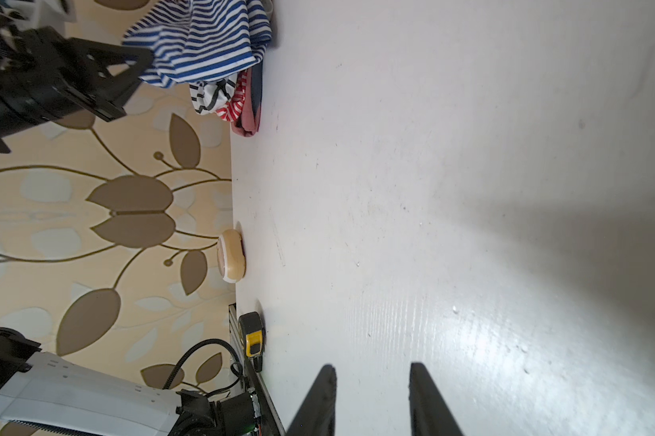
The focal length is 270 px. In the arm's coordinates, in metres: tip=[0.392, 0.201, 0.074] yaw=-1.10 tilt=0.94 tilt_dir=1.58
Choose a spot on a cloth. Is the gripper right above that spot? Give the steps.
Cloth: pixel (207, 36)
Where the gripper would land: (468, 328)
Gap right in the image ≈ -0.332 m
Gap up in the image ≈ 0.253 m
Image right, in the arm's axes = (cos(yaw), sin(yaw)) = (cos(-1.10), sin(-1.10)) = (0.454, -0.891)
Image up, in the arm's axes = (-sin(yaw), cos(yaw)) = (0.891, 0.454)
Move = gap right * image right + gap up * image up = -0.332 * (0.454, -0.891) + 0.253 * (0.891, 0.454) = (0.075, 0.411) m
Target = tip + move = (0.392, 0.201) + (0.075, 0.411) = (0.467, 0.612) m
Distance to move = sqrt(0.075^2 + 0.411^2) = 0.418 m
Lined up (within 0.02 m)? 0.418 >= 0.02, so no
